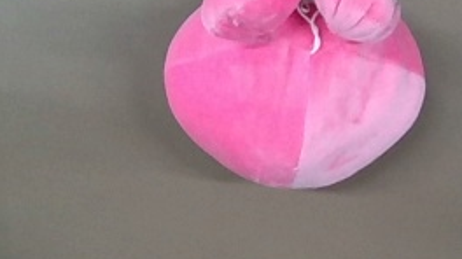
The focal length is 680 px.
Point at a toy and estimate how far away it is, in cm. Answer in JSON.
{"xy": [294, 74], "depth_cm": 41.1}
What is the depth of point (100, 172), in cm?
57.1
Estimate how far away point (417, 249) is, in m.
0.572
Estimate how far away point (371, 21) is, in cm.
37.0
